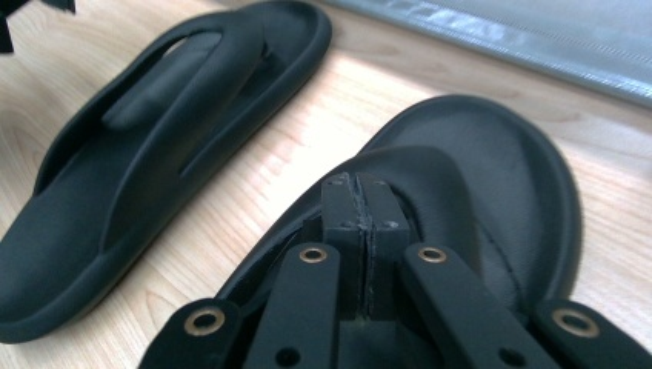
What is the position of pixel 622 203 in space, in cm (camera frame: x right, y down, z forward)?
(14.0, 0.9, 15.7)

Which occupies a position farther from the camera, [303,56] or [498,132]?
[303,56]

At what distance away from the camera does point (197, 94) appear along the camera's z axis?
0.179 meters

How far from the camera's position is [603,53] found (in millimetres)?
190

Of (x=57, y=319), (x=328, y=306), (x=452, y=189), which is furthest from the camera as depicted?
(x=57, y=319)

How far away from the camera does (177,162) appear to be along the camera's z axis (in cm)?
18.7

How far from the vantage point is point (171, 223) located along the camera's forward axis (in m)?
0.211

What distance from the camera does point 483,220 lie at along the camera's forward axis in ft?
0.482

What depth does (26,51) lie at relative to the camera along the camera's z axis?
363 millimetres

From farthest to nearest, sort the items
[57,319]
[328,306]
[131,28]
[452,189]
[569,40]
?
[131,28] → [569,40] → [57,319] → [452,189] → [328,306]

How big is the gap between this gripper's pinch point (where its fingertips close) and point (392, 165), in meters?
0.061

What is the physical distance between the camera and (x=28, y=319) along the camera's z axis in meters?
0.175

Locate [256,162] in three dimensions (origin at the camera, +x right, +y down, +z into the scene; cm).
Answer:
(-4.5, -1.4, 21.8)

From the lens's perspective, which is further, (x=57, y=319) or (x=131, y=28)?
(x=131, y=28)

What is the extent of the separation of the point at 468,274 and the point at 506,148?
4.76 inches

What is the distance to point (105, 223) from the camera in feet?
0.579

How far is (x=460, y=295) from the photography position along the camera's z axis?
0.060m

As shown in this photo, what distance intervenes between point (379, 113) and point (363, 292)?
15.2 centimetres

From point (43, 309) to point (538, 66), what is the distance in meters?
0.308

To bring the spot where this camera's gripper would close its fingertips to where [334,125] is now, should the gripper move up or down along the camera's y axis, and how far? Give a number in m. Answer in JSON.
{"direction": "up", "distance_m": 0.045}

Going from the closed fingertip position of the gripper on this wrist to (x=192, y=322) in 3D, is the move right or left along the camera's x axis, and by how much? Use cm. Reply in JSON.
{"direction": "left", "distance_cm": 3.1}

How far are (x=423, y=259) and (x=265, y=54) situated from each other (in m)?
0.209

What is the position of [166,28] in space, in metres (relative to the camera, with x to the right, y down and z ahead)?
(-0.152, -0.150, 0.320)

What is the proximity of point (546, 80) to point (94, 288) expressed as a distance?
11.15 inches

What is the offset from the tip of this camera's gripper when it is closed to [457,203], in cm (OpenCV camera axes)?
(4.9, 0.2, 3.4)

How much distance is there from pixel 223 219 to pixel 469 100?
0.156m

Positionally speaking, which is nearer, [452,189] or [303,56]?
[452,189]
